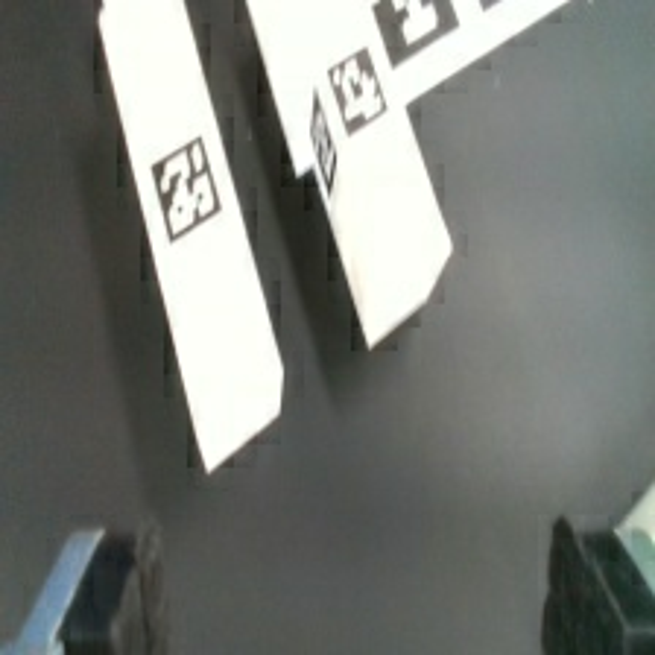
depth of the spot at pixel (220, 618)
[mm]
approx. 168 millimetres

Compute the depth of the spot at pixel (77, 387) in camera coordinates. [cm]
approx. 17.8 centimetres

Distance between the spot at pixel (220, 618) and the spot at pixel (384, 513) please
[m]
approx. 0.066 metres

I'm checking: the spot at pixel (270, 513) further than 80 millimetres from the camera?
yes

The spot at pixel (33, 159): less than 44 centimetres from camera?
yes

